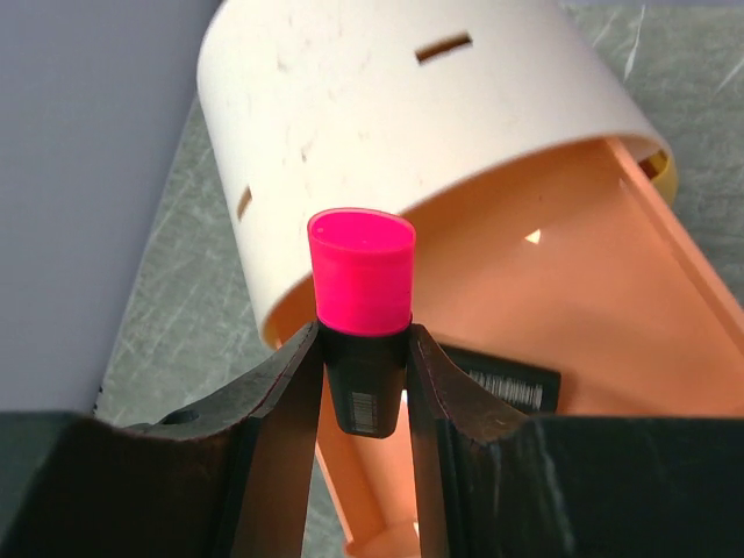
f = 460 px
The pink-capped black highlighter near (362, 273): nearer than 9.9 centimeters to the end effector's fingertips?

Yes.

